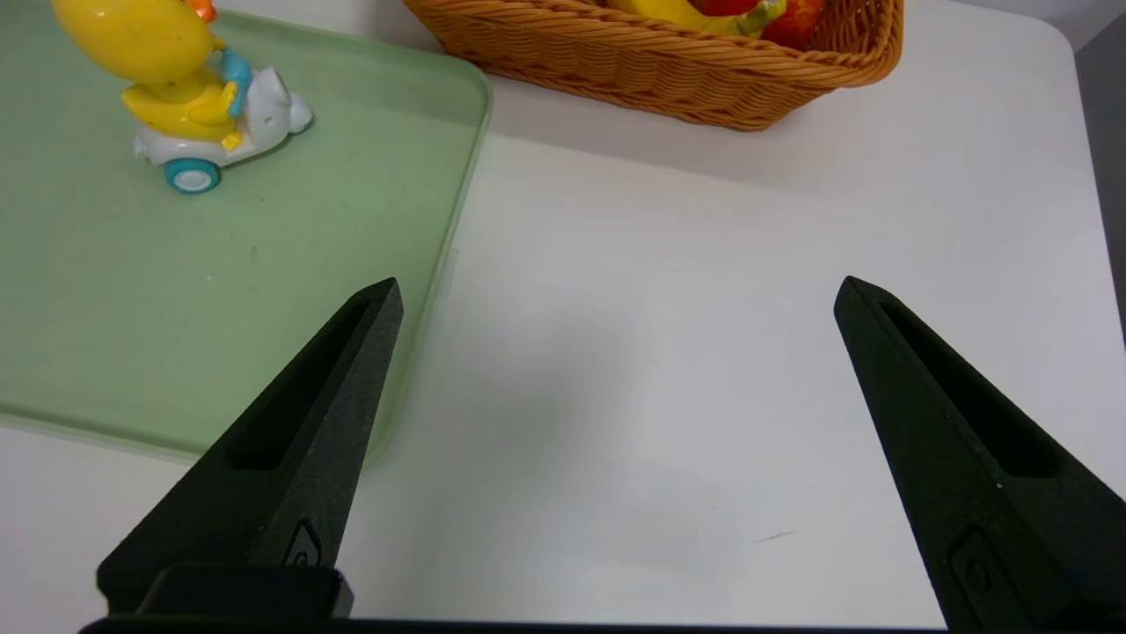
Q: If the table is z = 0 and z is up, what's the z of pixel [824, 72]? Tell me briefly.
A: Its height is 8.6 centimetres.
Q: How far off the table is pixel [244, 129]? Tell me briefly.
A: It's 3.0 centimetres up.
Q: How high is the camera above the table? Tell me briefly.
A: It's 29.2 centimetres up.
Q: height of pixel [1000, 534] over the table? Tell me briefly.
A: Its height is 22.2 centimetres.
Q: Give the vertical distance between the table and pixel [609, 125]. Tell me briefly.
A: It's 0.0 centimetres up.
